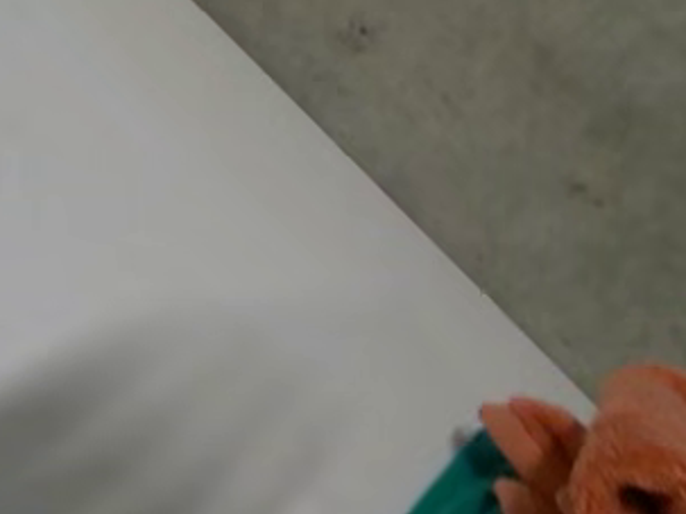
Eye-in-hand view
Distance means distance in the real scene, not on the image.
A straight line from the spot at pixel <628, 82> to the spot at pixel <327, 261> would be 10.8 inches long.
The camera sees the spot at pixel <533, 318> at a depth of 27.5 inches.
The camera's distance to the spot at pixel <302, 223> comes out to 21.0 inches.
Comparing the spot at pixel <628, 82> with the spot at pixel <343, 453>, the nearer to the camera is the spot at pixel <343, 453>.
